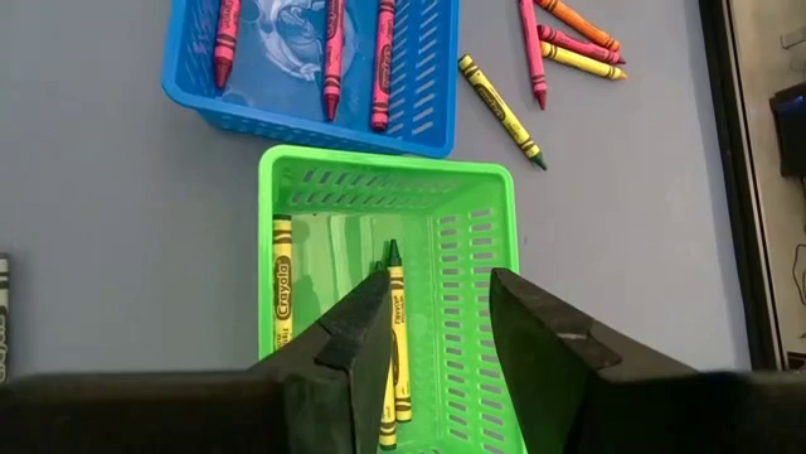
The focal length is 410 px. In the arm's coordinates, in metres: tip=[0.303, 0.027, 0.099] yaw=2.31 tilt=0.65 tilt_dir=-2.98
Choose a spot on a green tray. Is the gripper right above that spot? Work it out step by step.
Green tray: at (472, 189)
Spot straight below the gripper: (339, 295)
Offset right in the image ~ 0.054 m
Offset up in the image ~ 0.051 m
Image right, in the arm's axes = (cos(yaw), sin(yaw)) = (cos(2.31), sin(2.31)) = (-0.674, 0.739)
Image up, in the arm's axes = (-sin(yaw), cos(yaw)) = (-0.739, -0.674)
Move = offset right * image right + offset up * image up = 0.054 * (-0.674, 0.739) + 0.051 * (-0.739, -0.674) = (-0.074, 0.006) m
Goal = tip + move = (0.303, 0.027) + (-0.074, 0.006) = (0.229, 0.033) m
Distance to move = sqrt((-0.074)**2 + 0.006**2) = 0.074 m
Lined up (within 0.02 m)? 0.074 >= 0.02, so no
